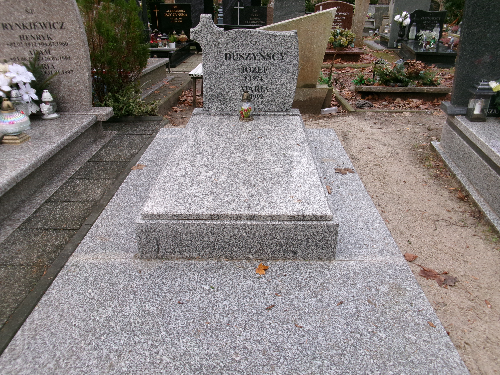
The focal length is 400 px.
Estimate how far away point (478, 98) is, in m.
2.719
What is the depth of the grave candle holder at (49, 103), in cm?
326.0
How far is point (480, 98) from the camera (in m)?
2.719
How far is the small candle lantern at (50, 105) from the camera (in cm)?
326.0
